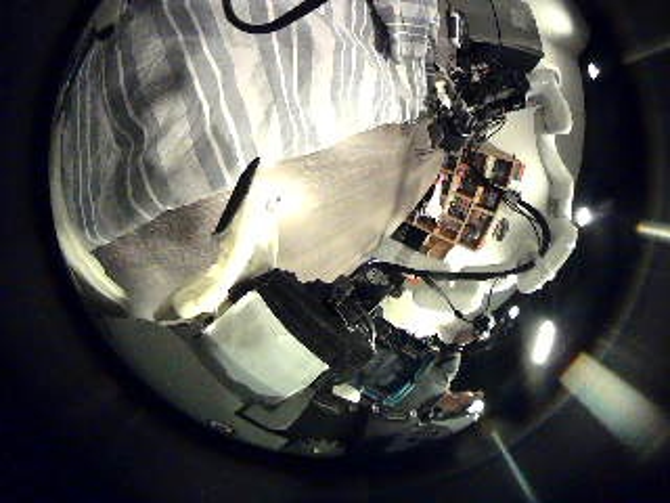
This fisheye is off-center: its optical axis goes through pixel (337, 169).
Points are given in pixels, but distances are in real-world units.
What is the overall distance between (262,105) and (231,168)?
5.0cm

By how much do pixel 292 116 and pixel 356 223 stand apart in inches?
8.72

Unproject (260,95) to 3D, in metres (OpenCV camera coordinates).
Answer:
(-0.054, -0.052, 0.098)

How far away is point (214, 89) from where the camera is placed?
7.4 cm

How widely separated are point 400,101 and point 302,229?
239 mm

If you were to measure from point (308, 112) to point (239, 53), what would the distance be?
0.072 m

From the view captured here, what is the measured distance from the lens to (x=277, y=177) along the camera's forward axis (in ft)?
0.473

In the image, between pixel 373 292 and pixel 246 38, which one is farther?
pixel 373 292

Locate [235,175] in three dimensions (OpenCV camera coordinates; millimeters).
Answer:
(-73, 4, 101)

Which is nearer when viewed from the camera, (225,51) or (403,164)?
(225,51)

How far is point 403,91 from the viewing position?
0.757ft

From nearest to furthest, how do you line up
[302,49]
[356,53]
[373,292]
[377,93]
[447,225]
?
[302,49]
[356,53]
[377,93]
[373,292]
[447,225]

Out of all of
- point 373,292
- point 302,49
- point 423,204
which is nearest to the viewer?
point 302,49

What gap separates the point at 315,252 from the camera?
21.7 cm

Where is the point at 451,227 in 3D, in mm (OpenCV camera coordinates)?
(1893, 964, 2188)

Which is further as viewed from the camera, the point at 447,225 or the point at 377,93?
the point at 447,225

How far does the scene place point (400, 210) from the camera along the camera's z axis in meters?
0.446

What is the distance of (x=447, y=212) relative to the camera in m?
2.048

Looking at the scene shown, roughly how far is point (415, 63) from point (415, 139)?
184mm

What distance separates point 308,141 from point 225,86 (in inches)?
3.16

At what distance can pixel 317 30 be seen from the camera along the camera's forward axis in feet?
0.348

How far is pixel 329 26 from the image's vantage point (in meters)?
0.112

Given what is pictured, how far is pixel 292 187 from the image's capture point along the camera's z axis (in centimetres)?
15.9
